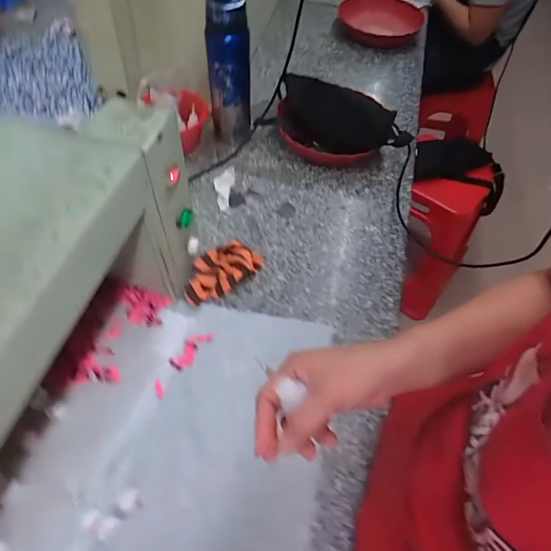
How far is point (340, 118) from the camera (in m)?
0.847
